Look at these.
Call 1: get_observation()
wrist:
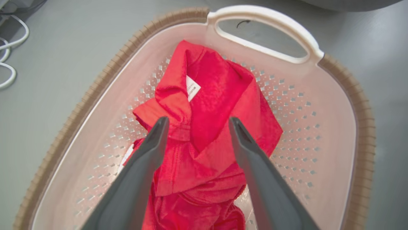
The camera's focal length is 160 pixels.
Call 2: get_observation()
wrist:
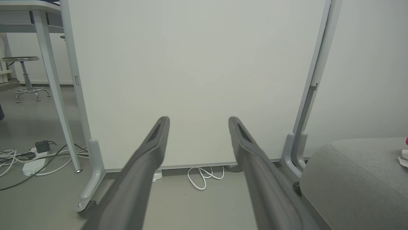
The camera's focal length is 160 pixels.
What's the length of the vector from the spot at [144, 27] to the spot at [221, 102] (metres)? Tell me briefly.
approx 0.419 meters
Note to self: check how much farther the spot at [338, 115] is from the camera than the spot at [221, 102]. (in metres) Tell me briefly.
The spot at [338, 115] is 0.128 meters farther back.
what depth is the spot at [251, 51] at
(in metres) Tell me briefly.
It's 0.638 meters away.
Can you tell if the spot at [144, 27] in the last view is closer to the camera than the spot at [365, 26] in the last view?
Yes
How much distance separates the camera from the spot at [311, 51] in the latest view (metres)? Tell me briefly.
About 0.677 meters.
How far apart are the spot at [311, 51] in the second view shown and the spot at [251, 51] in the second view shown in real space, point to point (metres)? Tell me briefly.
roughly 0.285 meters
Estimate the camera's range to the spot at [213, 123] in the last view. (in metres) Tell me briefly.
0.731 meters from the camera.
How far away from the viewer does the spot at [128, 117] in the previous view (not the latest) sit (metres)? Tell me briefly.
0.209 meters.
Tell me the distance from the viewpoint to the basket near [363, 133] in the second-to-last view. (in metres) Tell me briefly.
Close to 0.114 meters.
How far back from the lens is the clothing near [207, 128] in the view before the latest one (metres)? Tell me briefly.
Close to 0.176 meters.
